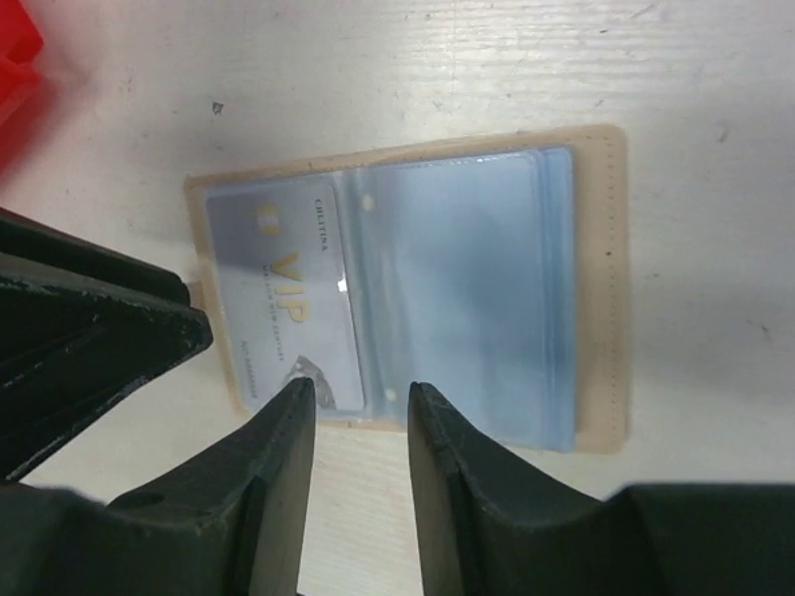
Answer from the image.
- Fingertips to the pale white-grey credit card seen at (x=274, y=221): how far? [mm] Number only.
= 98
